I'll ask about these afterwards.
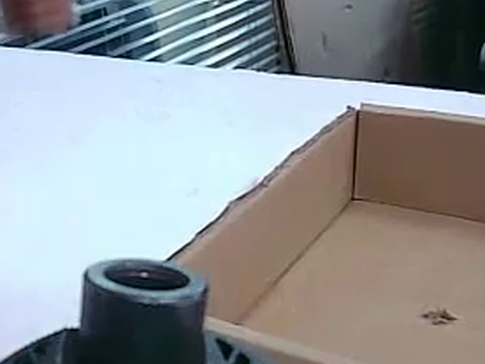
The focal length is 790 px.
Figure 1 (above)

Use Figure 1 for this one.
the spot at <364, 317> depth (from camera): 0.27 metres.
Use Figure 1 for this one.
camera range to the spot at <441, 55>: 1.39 metres.
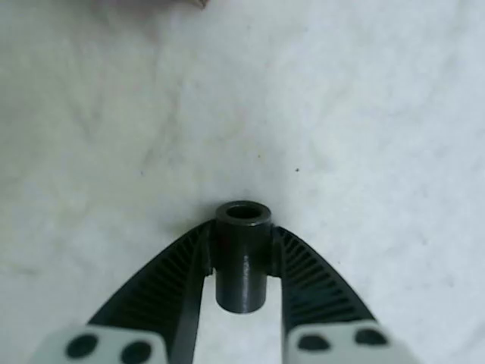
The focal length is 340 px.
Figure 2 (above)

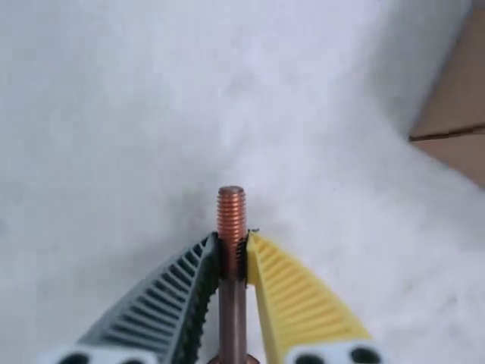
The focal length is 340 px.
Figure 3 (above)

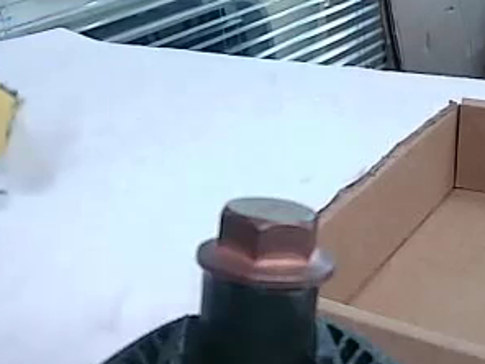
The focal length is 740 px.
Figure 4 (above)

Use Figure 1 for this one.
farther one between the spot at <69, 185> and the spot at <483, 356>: The spot at <69, 185>.
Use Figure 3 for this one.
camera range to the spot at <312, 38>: 0.14 metres.
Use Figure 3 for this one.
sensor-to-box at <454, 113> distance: 0.12 metres.
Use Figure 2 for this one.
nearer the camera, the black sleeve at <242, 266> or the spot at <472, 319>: The black sleeve at <242, 266>.
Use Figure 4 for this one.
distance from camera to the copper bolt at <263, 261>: 0.11 metres.
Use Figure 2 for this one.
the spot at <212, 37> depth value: 0.10 metres.
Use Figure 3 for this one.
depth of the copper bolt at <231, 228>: 0.11 metres.
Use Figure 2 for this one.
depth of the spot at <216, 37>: 0.10 metres.
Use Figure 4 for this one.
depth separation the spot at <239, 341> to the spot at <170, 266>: 0.21 metres.
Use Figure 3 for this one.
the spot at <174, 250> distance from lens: 0.13 metres.
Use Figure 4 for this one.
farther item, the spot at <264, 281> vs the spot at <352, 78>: The spot at <352, 78>.
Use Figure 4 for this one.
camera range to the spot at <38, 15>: 0.88 metres.
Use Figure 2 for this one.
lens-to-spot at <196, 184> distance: 0.12 metres.
